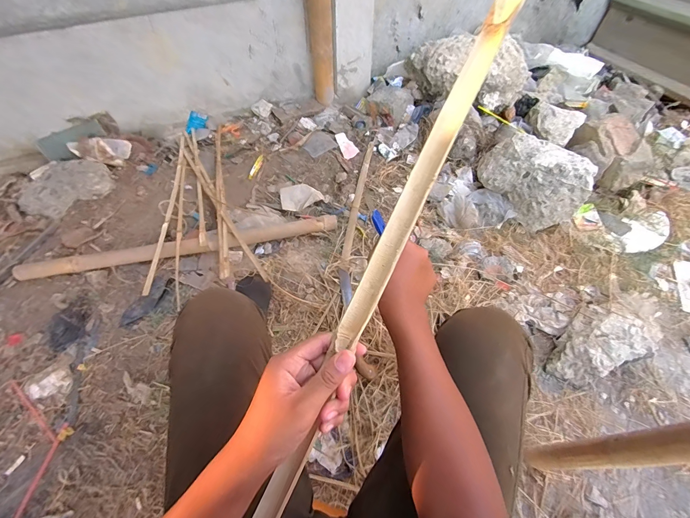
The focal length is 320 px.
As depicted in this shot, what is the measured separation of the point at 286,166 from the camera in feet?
4.127

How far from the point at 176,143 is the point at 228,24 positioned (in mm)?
506

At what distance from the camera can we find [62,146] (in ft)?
4.112

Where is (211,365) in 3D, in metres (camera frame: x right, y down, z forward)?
(-0.156, 0.124, 0.368)

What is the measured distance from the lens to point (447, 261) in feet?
3.260

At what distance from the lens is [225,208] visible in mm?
1086

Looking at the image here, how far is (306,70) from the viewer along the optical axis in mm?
1385

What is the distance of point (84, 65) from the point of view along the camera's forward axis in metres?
1.124

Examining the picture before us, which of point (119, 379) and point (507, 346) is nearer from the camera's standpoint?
point (507, 346)

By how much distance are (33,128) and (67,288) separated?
762 mm

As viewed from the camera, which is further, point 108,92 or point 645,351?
point 108,92

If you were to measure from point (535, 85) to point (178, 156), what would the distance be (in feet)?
5.112

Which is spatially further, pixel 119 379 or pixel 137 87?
pixel 137 87

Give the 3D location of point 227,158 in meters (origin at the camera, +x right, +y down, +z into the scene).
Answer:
(-0.485, -0.414, 1.301)

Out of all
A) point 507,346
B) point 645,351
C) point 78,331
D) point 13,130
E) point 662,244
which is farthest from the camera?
point 13,130

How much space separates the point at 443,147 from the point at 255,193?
991 mm

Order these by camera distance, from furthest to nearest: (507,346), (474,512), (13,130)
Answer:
(13,130) → (507,346) → (474,512)

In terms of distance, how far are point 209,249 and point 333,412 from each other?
0.824m

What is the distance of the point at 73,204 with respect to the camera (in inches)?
43.36

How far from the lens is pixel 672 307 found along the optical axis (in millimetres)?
910

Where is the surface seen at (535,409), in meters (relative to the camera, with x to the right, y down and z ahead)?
(0.450, 0.356, 0.746)

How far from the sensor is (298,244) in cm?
102.2

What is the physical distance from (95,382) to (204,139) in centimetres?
103.3
